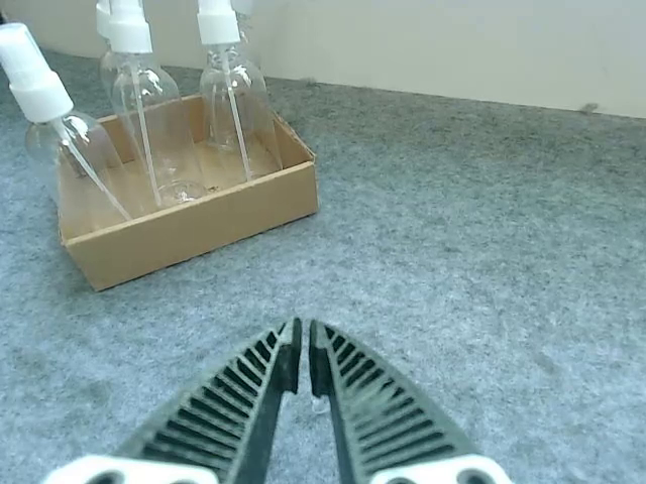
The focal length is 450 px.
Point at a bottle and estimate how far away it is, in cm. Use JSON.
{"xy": [146, 101], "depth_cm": 28.3}
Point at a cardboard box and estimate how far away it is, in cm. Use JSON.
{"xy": [122, 252], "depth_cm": 26.5}
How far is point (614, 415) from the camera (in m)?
0.20
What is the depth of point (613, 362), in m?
0.22
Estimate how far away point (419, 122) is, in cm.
40.0
